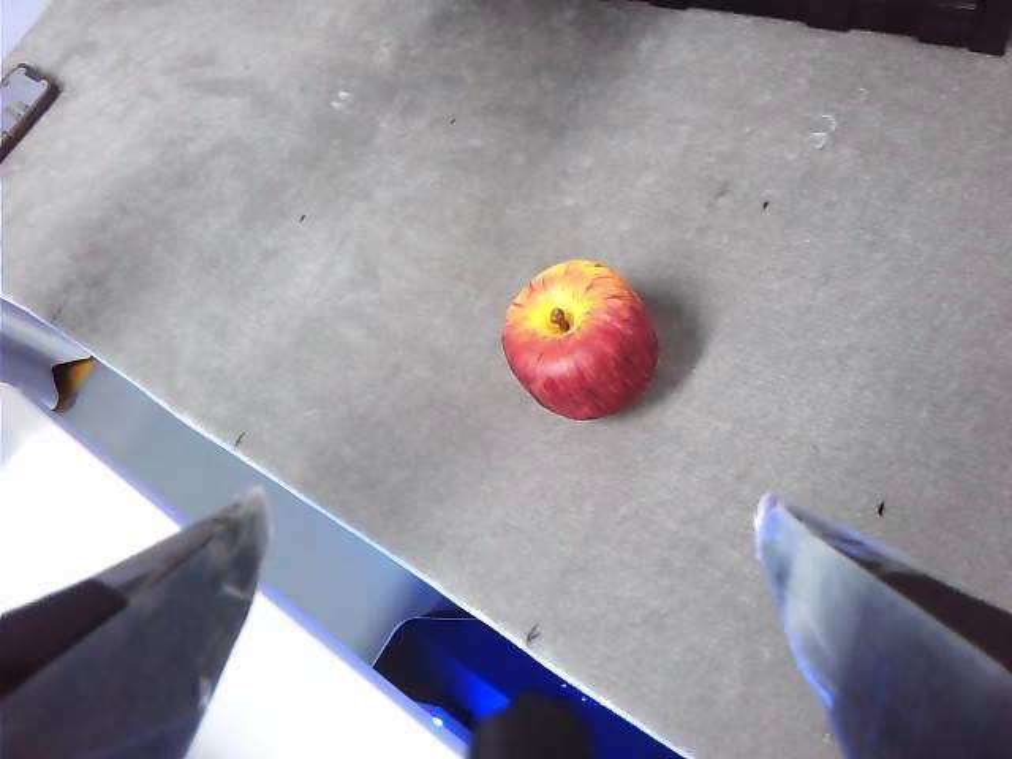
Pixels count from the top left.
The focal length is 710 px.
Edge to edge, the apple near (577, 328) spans 6.4 cm.
